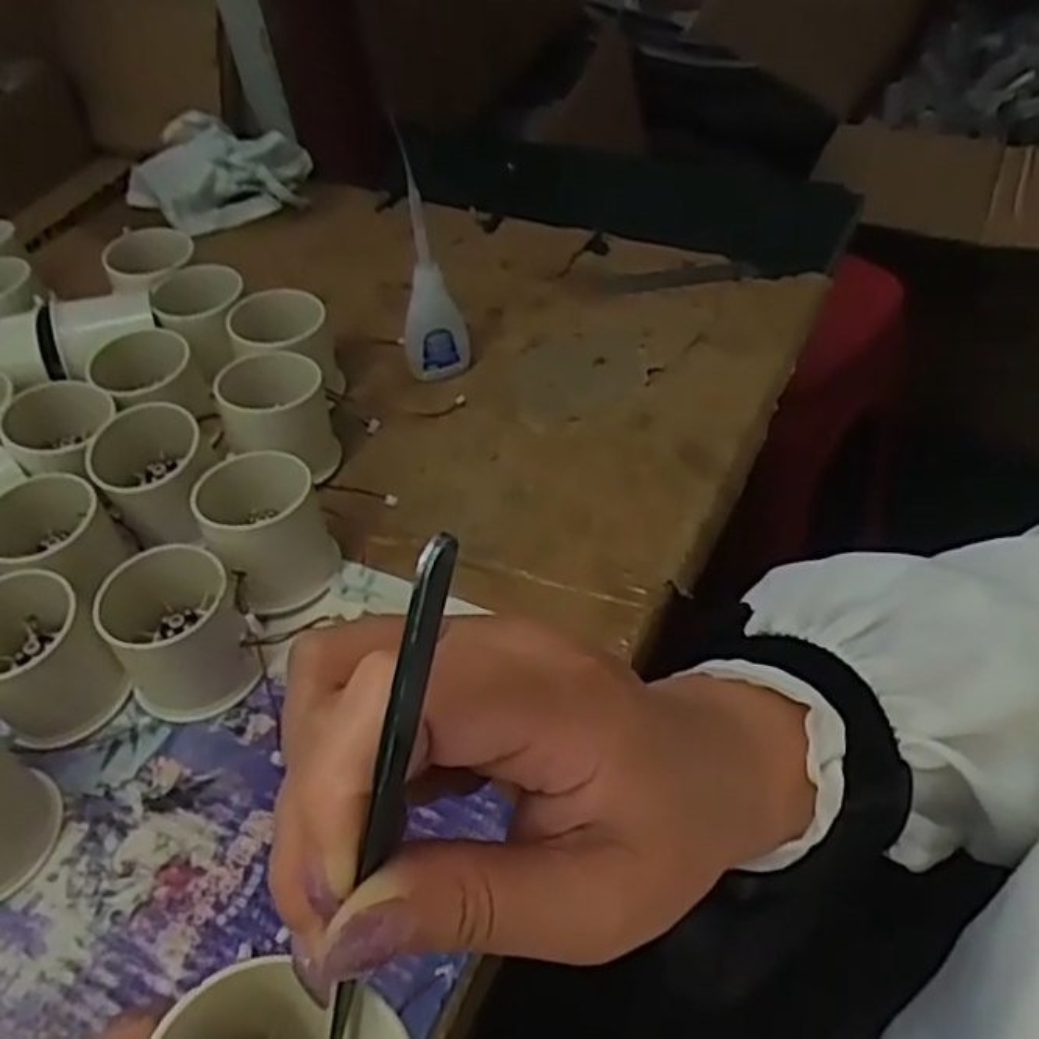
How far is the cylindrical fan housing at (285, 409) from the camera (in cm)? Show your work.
Edge pixels: (315, 362), (315, 484)
Real size ≈ 6.0 cm
Size in pixels = 484 − 362 = 122 px
Focal length ≈ 910 px
Depth = focal length × real size ÷ size in pixels = 910 × 6.0 ÷ 122 = 44.8 cm
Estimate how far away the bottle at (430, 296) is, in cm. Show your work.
Edge pixels: (392, 121), (443, 378)
Real size ≈ 13.5 cm
Size in pixels = √((443 − 392)² + (378 − 121)²) = 262 px
Depth = focal length × real size ÷ size in pixels = 910 × 13.5 ÷ 262 = 46.9 cm
